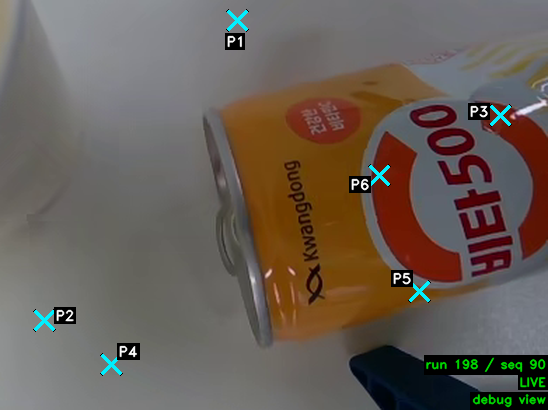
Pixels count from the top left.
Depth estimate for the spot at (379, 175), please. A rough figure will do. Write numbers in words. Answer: ten centimetres
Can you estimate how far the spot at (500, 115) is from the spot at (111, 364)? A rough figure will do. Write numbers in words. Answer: eleven centimetres
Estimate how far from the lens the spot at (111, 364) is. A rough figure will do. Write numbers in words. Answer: fourteen centimetres
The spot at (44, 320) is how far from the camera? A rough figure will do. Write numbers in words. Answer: fourteen centimetres
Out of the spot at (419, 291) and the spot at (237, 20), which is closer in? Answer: the spot at (419, 291)
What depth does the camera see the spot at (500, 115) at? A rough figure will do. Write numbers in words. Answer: ten centimetres
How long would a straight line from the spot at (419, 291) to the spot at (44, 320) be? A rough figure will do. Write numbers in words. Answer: nine centimetres
